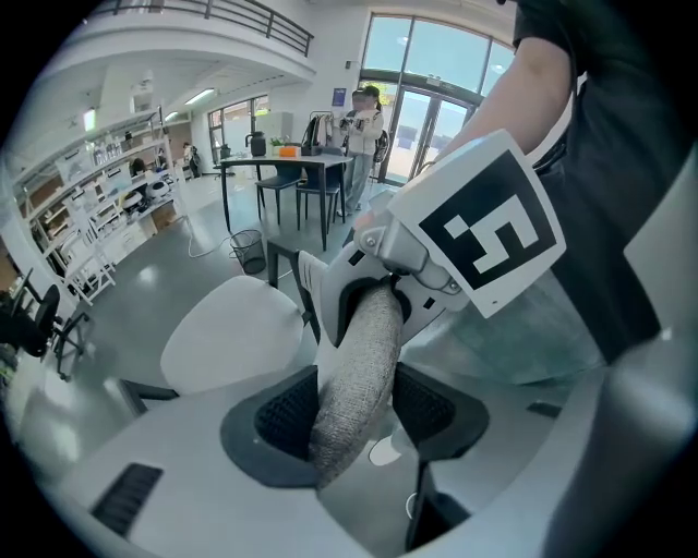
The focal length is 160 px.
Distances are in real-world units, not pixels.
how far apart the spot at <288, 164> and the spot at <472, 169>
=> 1392 mm
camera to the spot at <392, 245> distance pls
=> 101 mm
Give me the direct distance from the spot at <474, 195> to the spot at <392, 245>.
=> 56 mm
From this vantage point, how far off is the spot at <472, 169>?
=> 64 mm
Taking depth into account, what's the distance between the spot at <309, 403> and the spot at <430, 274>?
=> 110 mm
